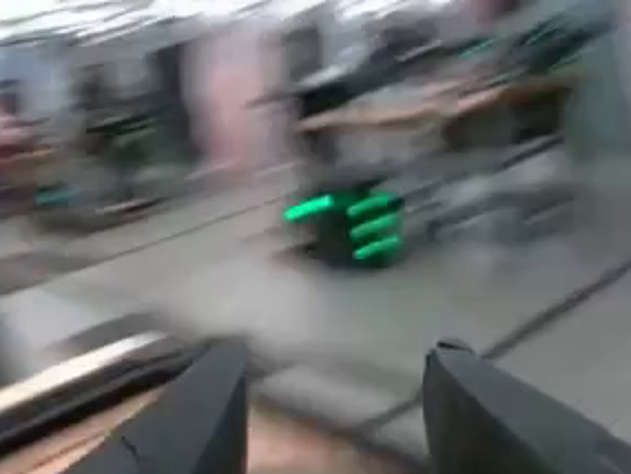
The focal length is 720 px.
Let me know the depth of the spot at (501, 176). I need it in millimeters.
Depth: 3318 millimeters.
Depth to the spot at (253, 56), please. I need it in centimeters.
I'd estimate 469.8 centimeters.
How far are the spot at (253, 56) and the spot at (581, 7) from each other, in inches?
I get 82.6 inches.
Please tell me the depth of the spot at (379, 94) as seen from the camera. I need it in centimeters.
The camera is 345.2 centimeters from the spot at (379, 94).
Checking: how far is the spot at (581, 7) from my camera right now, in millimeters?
Somewhere near 3387 millimeters.
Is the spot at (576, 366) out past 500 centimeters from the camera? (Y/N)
N
